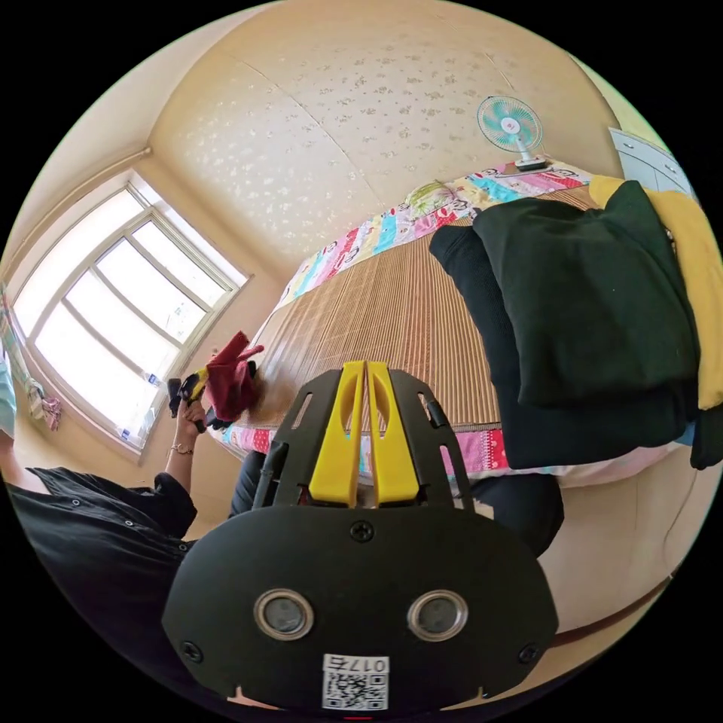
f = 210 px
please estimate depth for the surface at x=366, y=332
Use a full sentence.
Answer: The camera is separated from the surface at x=366, y=332 by 689 mm.
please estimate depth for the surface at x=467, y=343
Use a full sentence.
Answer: The camera is separated from the surface at x=467, y=343 by 439 mm.
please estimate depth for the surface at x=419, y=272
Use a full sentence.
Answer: The camera is separated from the surface at x=419, y=272 by 713 mm.
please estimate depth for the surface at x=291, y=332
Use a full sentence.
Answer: The camera is separated from the surface at x=291, y=332 by 1090 mm.
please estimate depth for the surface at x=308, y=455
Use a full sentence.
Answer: The camera is separated from the surface at x=308, y=455 by 70 mm.
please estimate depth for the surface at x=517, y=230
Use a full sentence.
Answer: The camera is separated from the surface at x=517, y=230 by 183 mm.
